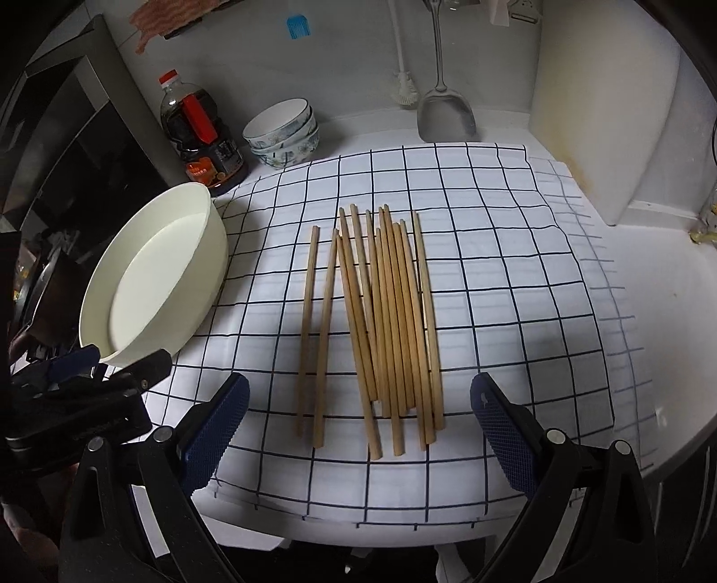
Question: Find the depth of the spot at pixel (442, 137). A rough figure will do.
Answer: 0.35 m

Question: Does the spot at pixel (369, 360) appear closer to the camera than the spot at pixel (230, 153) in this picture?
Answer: Yes

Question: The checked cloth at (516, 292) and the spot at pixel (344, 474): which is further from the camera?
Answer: The checked cloth at (516, 292)

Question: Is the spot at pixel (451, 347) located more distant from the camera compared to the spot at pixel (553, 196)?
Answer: No

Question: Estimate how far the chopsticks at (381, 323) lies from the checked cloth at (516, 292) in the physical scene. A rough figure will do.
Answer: 0.14 m

